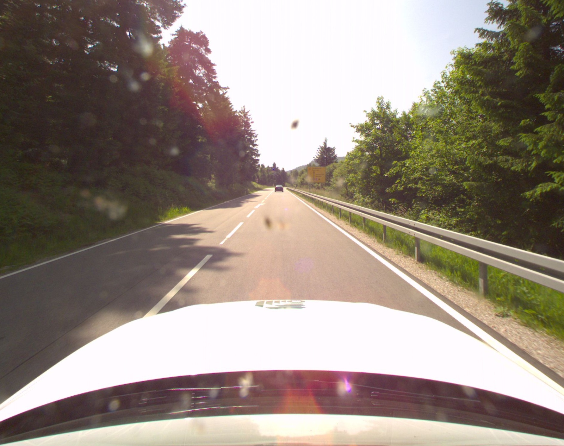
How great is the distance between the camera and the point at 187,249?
744 cm

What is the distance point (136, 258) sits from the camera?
22.0 feet

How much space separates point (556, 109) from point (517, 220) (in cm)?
448

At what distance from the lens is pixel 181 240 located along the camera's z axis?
8710 millimetres

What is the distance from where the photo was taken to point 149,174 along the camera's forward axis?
2209cm

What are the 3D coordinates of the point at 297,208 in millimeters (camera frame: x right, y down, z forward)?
(902, -930, 19102)

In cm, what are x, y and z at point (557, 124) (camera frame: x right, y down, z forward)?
(766, -273, 842)

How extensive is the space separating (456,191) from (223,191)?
30078mm

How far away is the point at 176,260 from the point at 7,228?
606 cm

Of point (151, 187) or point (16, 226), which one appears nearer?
point (16, 226)

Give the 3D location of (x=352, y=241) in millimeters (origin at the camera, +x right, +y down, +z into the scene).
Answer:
(1854, 451, 8282)

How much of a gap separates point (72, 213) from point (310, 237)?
384 inches

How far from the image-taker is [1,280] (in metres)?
5.37

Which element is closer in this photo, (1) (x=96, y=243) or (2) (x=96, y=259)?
(2) (x=96, y=259)

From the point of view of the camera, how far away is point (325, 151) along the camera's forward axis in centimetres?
7072

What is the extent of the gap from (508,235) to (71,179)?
62.8 ft

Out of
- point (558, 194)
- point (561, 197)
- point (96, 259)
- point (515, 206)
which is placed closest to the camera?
point (96, 259)

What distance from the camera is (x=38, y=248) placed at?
791 cm

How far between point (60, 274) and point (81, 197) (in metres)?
9.23

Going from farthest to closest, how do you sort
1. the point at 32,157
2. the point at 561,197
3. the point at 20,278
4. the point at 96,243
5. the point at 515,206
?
the point at 32,157
the point at 515,206
the point at 561,197
the point at 96,243
the point at 20,278

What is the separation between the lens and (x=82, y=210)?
12762mm

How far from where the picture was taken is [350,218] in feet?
39.0
